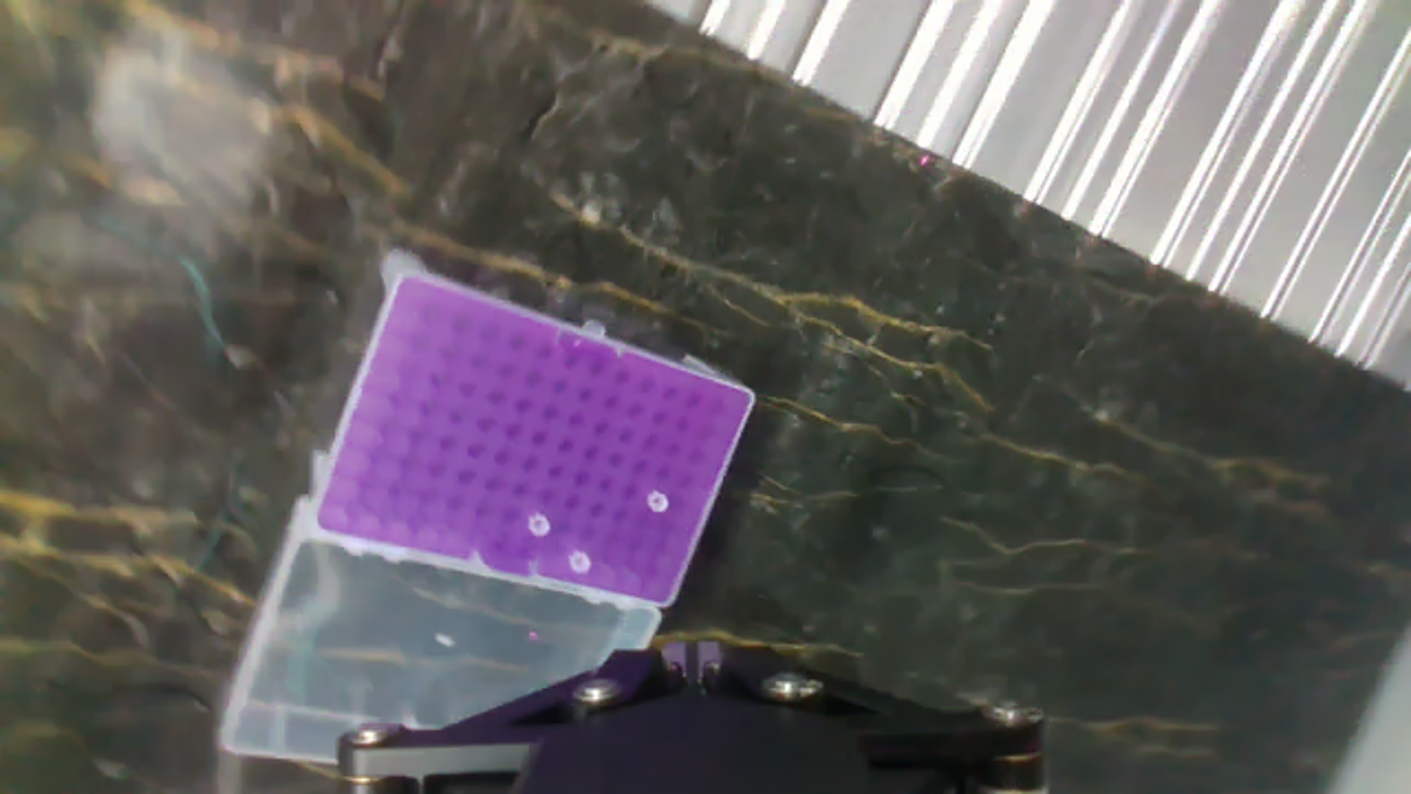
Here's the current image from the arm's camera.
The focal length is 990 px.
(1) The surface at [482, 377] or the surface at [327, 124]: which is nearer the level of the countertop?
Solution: the surface at [327, 124]
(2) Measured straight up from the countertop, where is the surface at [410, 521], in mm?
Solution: about 43 mm
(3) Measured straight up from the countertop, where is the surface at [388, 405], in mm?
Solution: about 43 mm
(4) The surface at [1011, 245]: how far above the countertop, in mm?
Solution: about 0 mm
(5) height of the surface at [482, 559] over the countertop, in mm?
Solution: about 43 mm
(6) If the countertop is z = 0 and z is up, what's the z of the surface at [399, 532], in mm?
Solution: about 43 mm
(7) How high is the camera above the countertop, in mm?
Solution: about 331 mm
